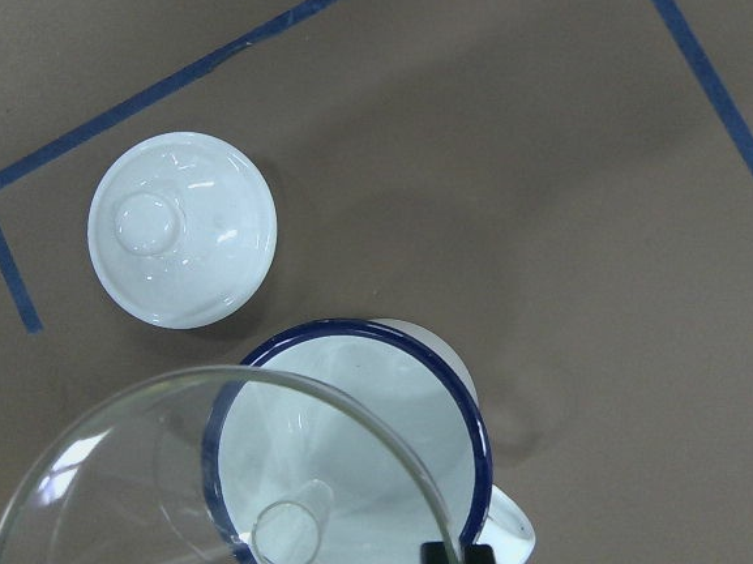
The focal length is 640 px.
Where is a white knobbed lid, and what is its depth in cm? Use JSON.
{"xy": [183, 229], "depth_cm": 30.9}
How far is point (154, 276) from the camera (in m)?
0.317
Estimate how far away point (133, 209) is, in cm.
30.8
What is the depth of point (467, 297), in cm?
32.4
